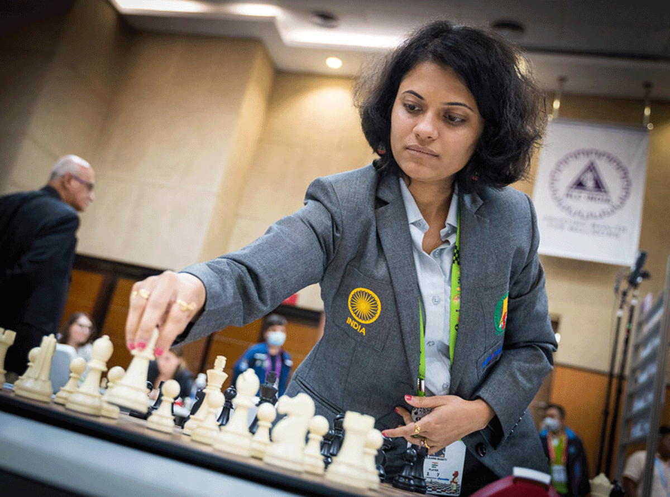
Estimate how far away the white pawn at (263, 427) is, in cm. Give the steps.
Endpoints: (268, 403), (257, 458)
Actual size ≈ 7.2 cm
Apparent size = √((268 − 257)² + (458 − 403)²) = 56 px
Focal length ≈ 600 px
Distance from the camera = focal length × actual size ÷ apparent size = 600 × 7.2 ÷ 56 = 77.1 cm
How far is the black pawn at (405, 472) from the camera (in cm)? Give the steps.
Endpoints: (411, 446), (402, 489)
Actual size ≈ 6.4 cm
Apparent size = √((411 − 402)² + (489 − 446)²) = 44 px
Distance from the camera = focal length × actual size ÷ apparent size = 600 × 6.4 ÷ 44 = 87.3 cm
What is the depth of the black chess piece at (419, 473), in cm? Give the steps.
Endpoints: (420, 447), (420, 492)
Actual size ≈ 6.7 cm
Apparent size = 492 − 447 = 45 px
Distance from the camera = focal length × actual size ÷ apparent size = 600 × 6.7 ÷ 45 = 89.3 cm
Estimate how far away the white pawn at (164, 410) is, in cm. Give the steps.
Endpoints: (169, 379), (160, 431)
Actual size ≈ 7.2 cm
Apparent size = √((169 − 160)² + (431 − 379)²) = 53 px
Distance from the camera = focal length × actual size ÷ apparent size = 600 × 7.2 ÷ 53 = 81.5 cm
